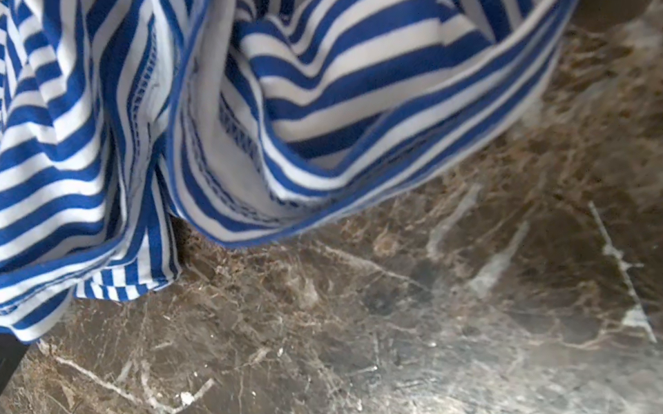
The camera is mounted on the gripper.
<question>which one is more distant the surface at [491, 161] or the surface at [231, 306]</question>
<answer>the surface at [231, 306]</answer>
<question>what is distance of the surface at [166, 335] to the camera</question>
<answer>Roughly 8.4 in from the viewpoint.</answer>
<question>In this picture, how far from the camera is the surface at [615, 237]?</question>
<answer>Estimated at 4.7 in.</answer>
